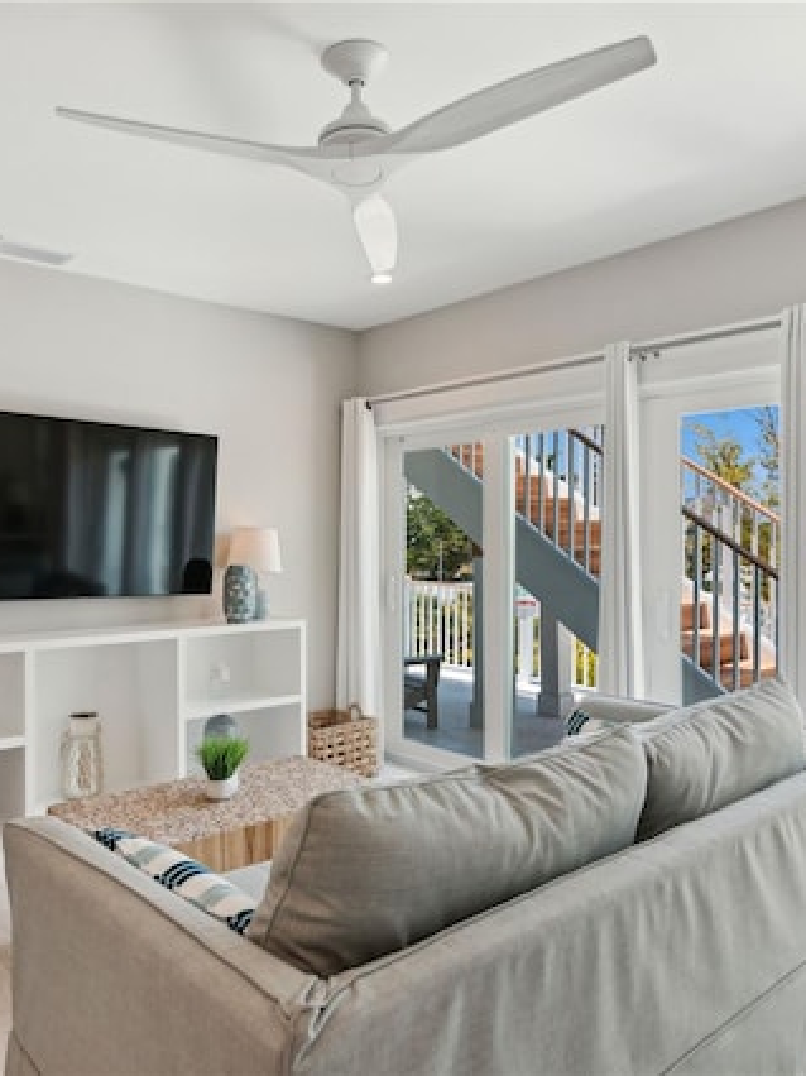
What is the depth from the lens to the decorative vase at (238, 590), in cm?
417.8
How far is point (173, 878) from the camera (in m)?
1.35
